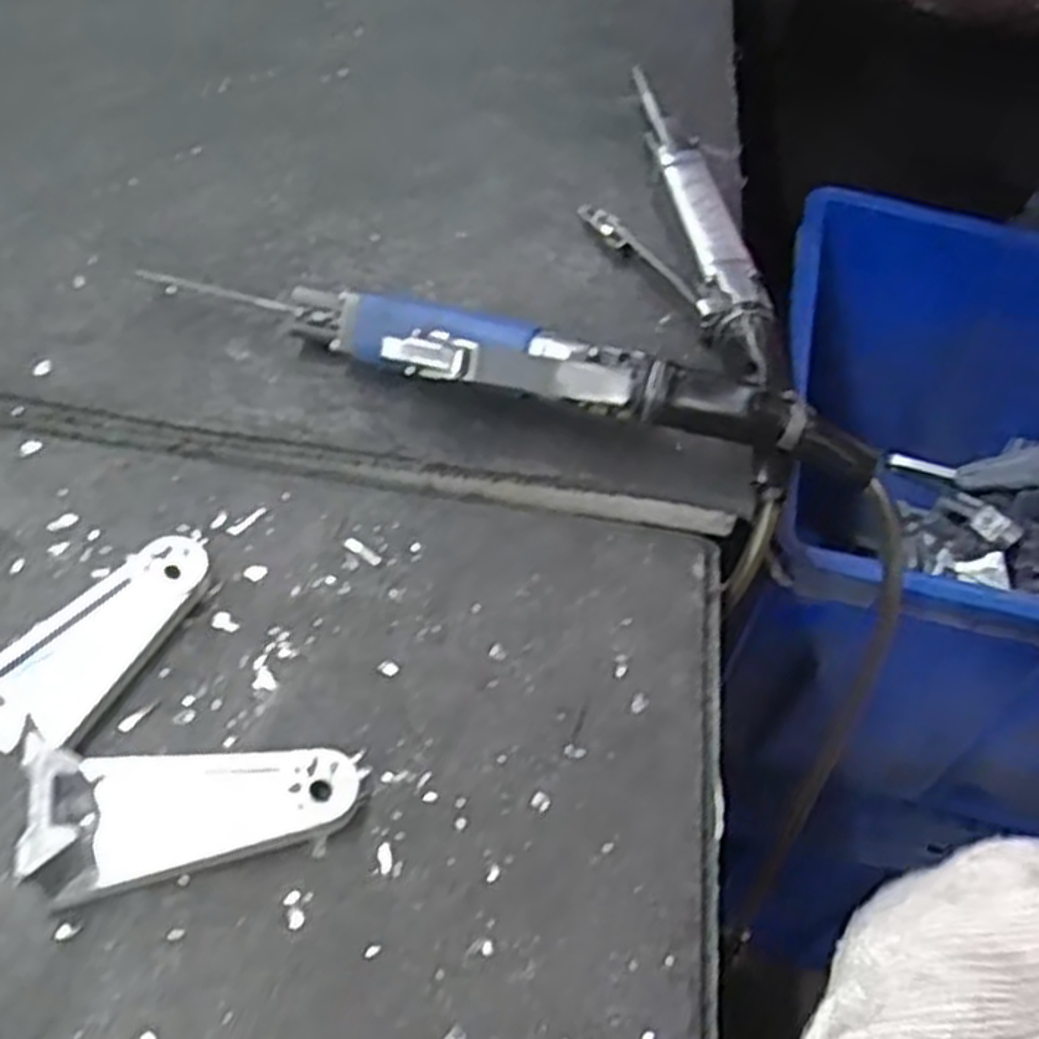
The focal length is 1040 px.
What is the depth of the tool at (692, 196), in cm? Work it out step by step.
Edges: (635, 66), (770, 382)
Real size across the line of sight ≈ 16.9 cm
Size in pixels = √((770 − 635)² + (382 − 66)²) = 344 px
Distance = focal length × real size / size in pixels = 1040 × 16.9 / 344 = 51.1 cm
